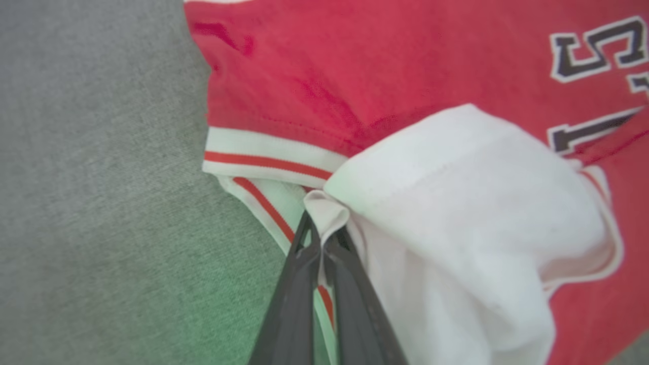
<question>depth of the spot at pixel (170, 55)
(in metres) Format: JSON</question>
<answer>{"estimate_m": 0.115}</answer>
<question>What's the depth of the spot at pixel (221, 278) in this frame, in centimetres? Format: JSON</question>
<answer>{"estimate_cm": 10.4}</answer>
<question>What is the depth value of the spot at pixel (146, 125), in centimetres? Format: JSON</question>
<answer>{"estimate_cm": 11.2}</answer>
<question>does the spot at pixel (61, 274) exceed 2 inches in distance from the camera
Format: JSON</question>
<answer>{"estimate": true}</answer>
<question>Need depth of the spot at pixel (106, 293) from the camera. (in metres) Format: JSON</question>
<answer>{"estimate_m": 0.105}</answer>
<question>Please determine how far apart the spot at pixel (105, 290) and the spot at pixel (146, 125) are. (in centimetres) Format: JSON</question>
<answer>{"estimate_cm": 7.6}</answer>
